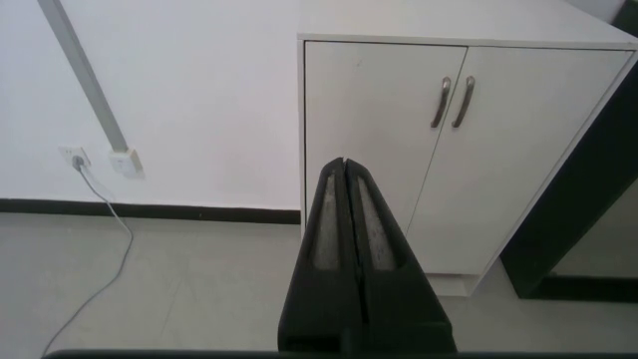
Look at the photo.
- relative depth the point at (547, 208) wrt the point at (391, 59) (metres): 0.312
- the point at (70, 27) depth from viewpoint (metres): 0.648
- depth of the point at (185, 207) (metres): 0.995
- the point at (573, 321) range from camera (metres): 0.844
- real distance the point at (547, 208) to the point at (193, 338) (metres): 0.882
- the point at (70, 27) to the point at (391, 59) dist (metres): 0.646
